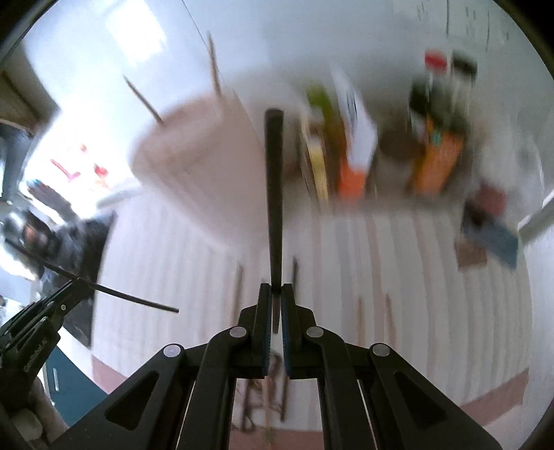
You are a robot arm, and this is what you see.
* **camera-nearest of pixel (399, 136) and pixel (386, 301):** Pixel (399, 136)
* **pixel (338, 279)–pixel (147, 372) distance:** 29 centimetres
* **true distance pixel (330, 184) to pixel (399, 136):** 13 centimetres
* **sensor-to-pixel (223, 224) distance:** 27 centimetres
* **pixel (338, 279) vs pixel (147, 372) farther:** Pixel (338, 279)
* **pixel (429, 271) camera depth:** 27 centimetres
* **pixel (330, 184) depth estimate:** 30 centimetres
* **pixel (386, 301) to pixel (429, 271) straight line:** 9 centimetres
